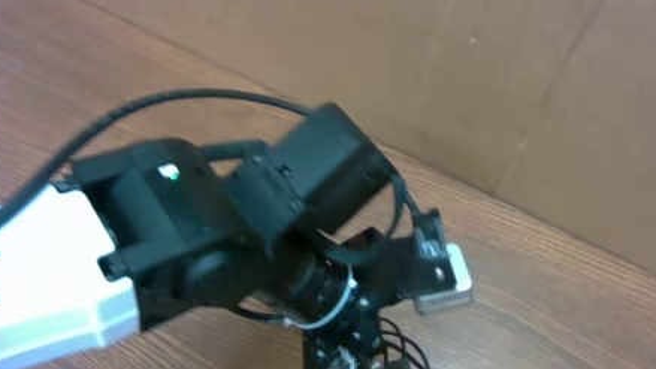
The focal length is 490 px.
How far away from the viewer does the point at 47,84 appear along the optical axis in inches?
30.28

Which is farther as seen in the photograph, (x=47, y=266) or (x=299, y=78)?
(x=299, y=78)

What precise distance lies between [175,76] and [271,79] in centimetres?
15.2

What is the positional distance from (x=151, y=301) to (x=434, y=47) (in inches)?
17.14

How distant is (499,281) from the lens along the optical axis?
59.2 centimetres

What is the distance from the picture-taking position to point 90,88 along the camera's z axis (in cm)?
76.5

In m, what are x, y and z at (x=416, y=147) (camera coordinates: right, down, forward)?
(0.126, -0.053, 0.683)

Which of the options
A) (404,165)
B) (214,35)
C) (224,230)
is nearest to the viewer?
(224,230)

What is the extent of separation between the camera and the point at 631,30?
1.354 feet

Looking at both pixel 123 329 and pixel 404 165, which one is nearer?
pixel 123 329

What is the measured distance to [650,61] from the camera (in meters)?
0.42

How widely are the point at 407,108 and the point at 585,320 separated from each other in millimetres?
352

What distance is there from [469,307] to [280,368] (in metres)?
0.23

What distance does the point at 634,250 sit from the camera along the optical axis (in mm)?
592

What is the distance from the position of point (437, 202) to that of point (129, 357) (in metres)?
0.42

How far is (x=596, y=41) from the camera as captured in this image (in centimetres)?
43.7

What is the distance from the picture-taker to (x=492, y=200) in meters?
0.66

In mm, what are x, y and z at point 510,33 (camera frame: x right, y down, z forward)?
(186, -154, 483)

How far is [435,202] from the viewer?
2.165ft

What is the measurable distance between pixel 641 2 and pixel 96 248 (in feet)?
1.47

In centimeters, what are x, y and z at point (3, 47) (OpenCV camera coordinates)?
(-49.8, -21.1, 81.2)

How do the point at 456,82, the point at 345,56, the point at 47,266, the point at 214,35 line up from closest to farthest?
1. the point at 47,266
2. the point at 456,82
3. the point at 345,56
4. the point at 214,35
